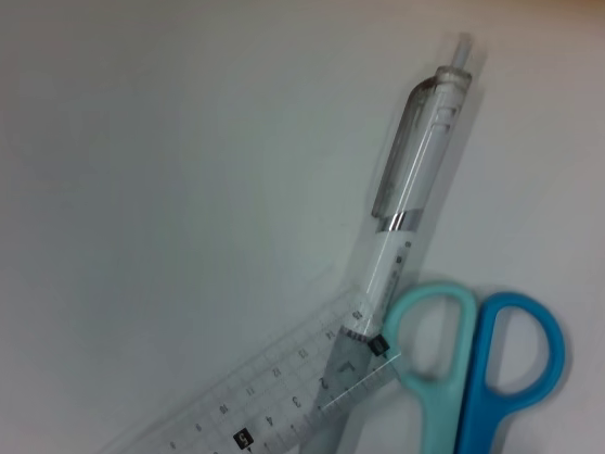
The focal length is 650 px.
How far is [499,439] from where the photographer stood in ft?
0.638

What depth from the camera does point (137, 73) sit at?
0.213m

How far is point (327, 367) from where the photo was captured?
19.1cm

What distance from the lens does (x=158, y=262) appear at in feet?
0.687

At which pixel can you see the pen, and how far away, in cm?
(401, 254), 19.1 cm

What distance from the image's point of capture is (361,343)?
188mm

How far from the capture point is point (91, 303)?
21.1 centimetres

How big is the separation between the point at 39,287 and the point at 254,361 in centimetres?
7.4

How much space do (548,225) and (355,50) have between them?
7.9 centimetres

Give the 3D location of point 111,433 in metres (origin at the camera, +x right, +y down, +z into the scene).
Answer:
(-0.060, 0.065, 0.207)

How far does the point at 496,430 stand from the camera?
0.637ft

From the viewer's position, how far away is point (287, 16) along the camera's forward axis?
20.8 centimetres

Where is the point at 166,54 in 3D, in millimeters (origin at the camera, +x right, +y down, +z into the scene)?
(-44, -55, 212)

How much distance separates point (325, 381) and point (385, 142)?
0.244 ft

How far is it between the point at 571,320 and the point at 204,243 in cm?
11.3
